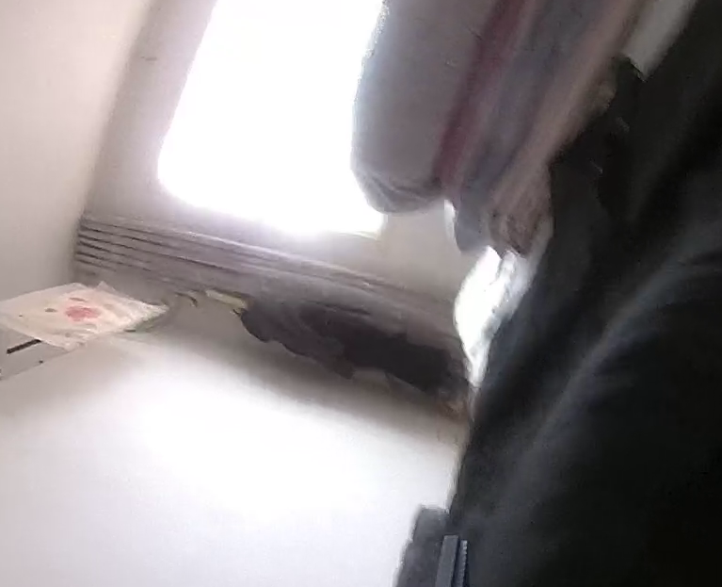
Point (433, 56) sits 0.89 m from the camera.
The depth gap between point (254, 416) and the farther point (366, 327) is 0.36 m.
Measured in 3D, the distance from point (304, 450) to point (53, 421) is 0.96 m.
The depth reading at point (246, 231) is 2.98 m.
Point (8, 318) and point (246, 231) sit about 1.34 m from each other.
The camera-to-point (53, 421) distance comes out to 1.80 m.
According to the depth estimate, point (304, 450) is 2.15 m from the camera.
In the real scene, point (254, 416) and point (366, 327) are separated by 0.67 m, point to point.
